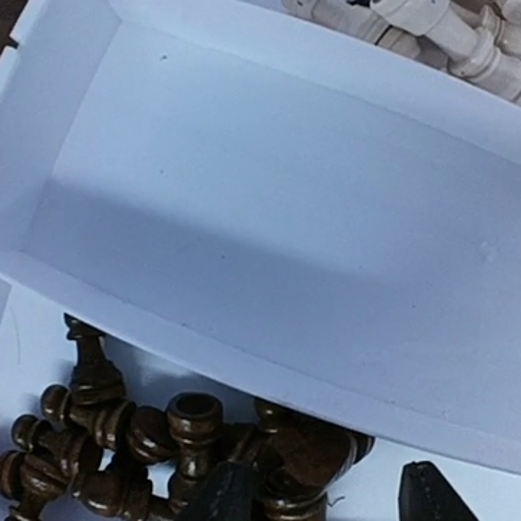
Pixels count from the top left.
* **lateral move to align with the white tray at [304, 220]:** left 0.5 cm
* **vertical aim offset for the white tray at [304, 220], gripper frame:** up 3.6 cm
* **depth to the white tray at [304, 220]:** 13.2 cm
